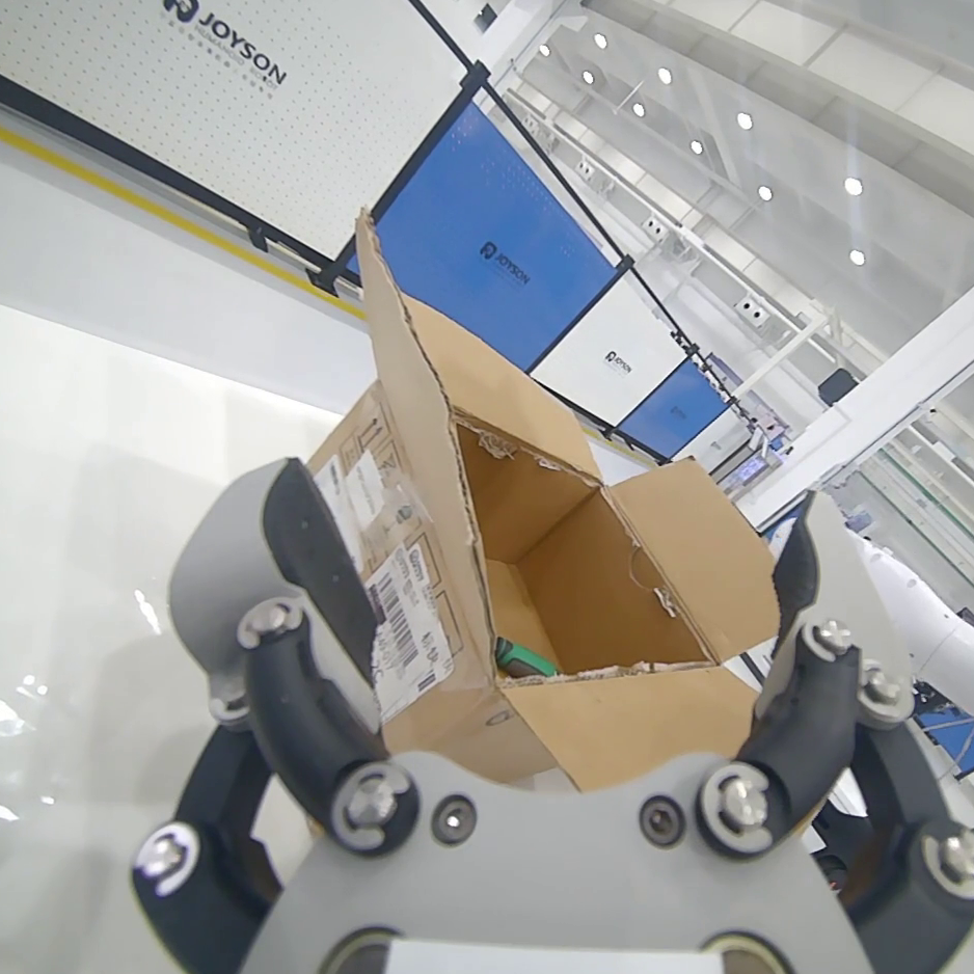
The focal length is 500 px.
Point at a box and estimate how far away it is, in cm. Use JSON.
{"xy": [604, 561], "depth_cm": 54.8}
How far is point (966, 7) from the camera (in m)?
4.520
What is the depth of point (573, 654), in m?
0.543
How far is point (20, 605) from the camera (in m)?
0.237
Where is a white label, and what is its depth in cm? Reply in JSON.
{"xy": [410, 655], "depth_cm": 25.5}
